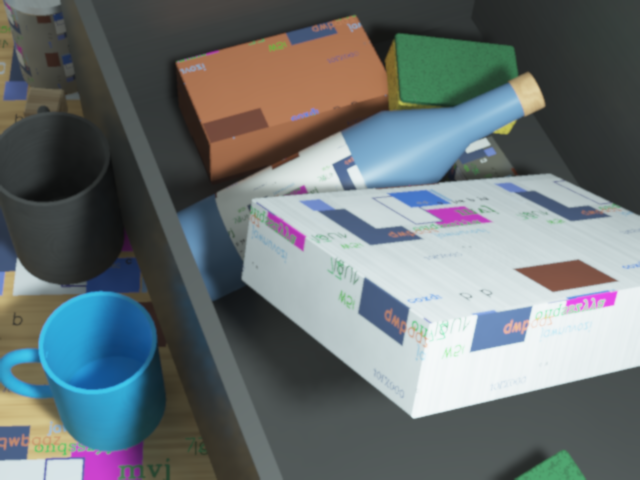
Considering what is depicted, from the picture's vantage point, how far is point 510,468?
0.854m

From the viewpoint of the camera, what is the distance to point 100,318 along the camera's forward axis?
0.842 m

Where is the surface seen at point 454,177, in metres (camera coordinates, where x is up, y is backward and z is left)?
(0.054, -0.985, -0.117)

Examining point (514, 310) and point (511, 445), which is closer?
point (514, 310)

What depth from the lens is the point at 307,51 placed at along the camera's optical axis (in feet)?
3.266

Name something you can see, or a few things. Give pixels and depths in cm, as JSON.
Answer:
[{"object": "mug", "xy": [54, 173], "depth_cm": 94.9}, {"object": "sponge", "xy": [445, 72], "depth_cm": 95.2}]

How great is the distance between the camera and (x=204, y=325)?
26.14 inches

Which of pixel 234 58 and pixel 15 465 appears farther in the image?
pixel 234 58

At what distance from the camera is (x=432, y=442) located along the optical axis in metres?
0.863

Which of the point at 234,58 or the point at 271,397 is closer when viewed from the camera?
the point at 271,397

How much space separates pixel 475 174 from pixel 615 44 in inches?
6.31

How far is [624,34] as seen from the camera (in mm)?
867

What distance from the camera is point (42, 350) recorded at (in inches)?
31.06

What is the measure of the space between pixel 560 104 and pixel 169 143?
0.348 metres

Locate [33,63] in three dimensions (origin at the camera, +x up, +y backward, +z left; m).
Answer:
(0.157, -1.009, 0.255)

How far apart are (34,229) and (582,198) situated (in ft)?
1.371

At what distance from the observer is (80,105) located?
1040mm

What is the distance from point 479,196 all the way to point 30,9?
41.5cm
